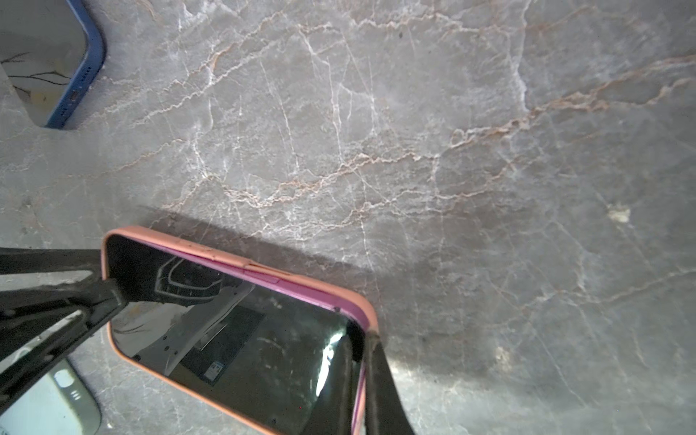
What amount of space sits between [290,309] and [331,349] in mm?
25

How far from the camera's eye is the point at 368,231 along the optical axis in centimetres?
10.6

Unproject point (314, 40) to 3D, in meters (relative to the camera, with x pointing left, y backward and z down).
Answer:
(0.019, -0.106, -0.068)

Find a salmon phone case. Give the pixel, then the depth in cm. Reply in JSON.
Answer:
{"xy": [181, 241], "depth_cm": 12.7}

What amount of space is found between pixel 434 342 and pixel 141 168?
0.575ft

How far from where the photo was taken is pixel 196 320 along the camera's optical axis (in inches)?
4.88

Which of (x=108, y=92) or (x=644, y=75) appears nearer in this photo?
(x=644, y=75)

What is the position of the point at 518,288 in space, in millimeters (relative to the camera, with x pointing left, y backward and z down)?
(-61, -93, 28)

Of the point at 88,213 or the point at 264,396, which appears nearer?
the point at 264,396

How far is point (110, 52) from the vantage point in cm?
13.8

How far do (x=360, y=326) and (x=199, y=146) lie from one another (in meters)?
0.115

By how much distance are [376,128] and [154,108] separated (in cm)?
12.3

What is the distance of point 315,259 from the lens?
114 millimetres

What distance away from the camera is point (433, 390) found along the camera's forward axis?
10.4 cm

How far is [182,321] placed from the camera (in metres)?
0.126

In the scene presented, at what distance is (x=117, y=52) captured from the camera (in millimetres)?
137

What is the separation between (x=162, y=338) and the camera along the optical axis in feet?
0.420

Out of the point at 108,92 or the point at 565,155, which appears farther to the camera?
the point at 108,92
